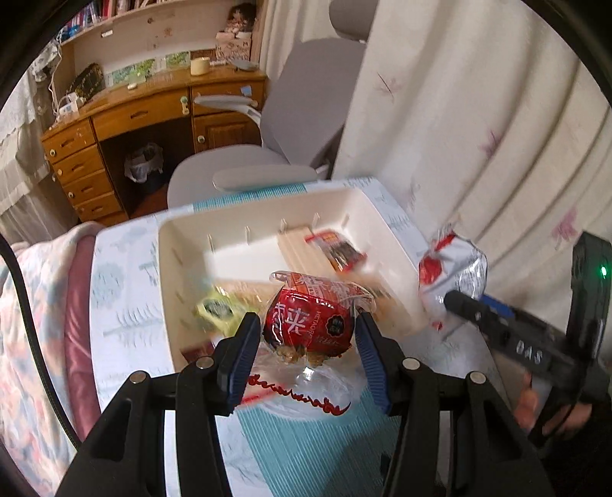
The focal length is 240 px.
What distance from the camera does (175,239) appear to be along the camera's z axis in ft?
0.933

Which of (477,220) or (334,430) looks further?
(477,220)

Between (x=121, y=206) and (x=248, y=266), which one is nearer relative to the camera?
(x=248, y=266)

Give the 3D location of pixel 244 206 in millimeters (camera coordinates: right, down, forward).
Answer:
(-79, -70, 301)

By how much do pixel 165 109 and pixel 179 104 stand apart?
0.207 ft

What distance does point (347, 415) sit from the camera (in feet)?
0.802

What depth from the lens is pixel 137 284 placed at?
28.7 cm

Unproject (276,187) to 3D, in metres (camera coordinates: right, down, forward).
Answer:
(-0.055, -0.142, 0.447)

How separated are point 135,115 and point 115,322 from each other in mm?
946

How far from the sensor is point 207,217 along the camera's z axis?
0.288 metres

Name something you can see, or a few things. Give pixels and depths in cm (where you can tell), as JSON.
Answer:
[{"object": "wooden desk", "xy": [134, 126], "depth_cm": 70.9}, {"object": "teal mat", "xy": [314, 451], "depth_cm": 21.2}, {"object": "floral blanket", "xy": [53, 312]}, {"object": "white storage bin", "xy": [191, 245], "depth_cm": 31.2}, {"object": "yellow-green packet", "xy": [216, 310], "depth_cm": 24.7}, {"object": "bag", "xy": [453, 272]}]

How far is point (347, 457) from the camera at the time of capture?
0.693 ft

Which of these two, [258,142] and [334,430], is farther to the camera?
[258,142]

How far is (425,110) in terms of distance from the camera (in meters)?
0.354

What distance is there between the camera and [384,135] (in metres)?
0.439

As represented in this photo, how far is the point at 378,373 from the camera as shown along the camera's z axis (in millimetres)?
76

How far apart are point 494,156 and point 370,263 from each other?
28.1 centimetres

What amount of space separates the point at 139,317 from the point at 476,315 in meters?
0.382
